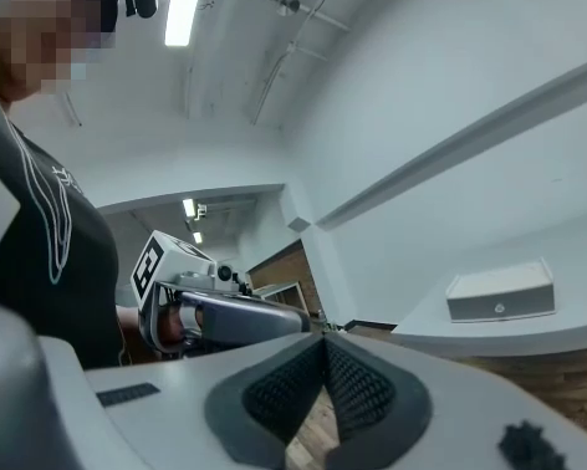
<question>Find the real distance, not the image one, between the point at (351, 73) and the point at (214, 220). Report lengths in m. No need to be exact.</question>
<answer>4.8 m or so.</answer>
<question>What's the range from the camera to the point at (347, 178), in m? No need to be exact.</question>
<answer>Around 1.7 m.</answer>
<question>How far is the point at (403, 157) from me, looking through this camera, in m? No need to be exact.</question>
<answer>Its depth is about 1.2 m.</answer>
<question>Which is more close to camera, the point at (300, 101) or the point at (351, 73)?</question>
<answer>The point at (351, 73) is closer to the camera.</answer>
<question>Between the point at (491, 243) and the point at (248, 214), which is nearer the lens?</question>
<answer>That's the point at (491, 243).</answer>
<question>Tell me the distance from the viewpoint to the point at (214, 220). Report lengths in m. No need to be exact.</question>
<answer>It's about 5.2 m away.</answer>
